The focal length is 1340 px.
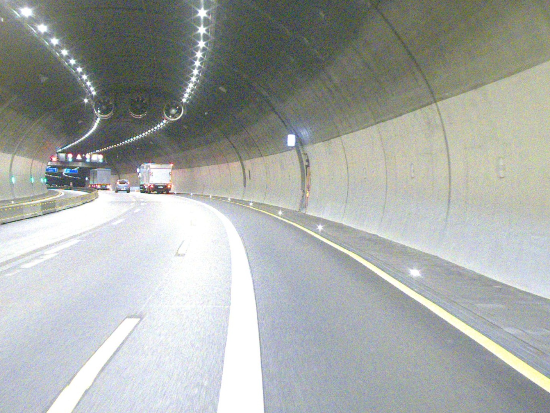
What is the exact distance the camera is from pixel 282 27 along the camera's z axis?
41693 mm

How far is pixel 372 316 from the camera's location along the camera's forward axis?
585 inches

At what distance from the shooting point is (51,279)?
65.9 ft

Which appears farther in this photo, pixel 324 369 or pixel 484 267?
pixel 484 267

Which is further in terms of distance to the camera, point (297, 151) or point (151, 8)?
point (297, 151)

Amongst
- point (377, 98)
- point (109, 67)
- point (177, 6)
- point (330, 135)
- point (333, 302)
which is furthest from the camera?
point (109, 67)

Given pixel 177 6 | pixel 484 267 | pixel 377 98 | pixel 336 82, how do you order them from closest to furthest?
pixel 484 267 < pixel 377 98 < pixel 336 82 < pixel 177 6

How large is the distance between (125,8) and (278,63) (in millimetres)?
6853

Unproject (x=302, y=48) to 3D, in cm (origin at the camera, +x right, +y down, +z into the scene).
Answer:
(86, -495, 4220)

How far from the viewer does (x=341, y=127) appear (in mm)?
48078

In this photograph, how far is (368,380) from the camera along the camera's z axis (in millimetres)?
10146

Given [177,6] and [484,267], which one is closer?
[484,267]

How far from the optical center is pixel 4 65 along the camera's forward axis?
191ft

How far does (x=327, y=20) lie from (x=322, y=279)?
14.6 metres

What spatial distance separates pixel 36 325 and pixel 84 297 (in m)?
3.20

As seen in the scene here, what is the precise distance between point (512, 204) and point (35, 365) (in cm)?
1169

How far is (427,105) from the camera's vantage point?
28.4 metres

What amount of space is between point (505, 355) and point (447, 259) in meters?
13.2

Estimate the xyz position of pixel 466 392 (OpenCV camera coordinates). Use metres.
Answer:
(1.39, 1.33, 9.68)

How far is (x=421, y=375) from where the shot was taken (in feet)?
34.8

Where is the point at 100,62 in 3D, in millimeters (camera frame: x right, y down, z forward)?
(-9613, -7872, 73809)

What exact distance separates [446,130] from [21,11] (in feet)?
79.8

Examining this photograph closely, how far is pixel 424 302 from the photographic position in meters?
16.7
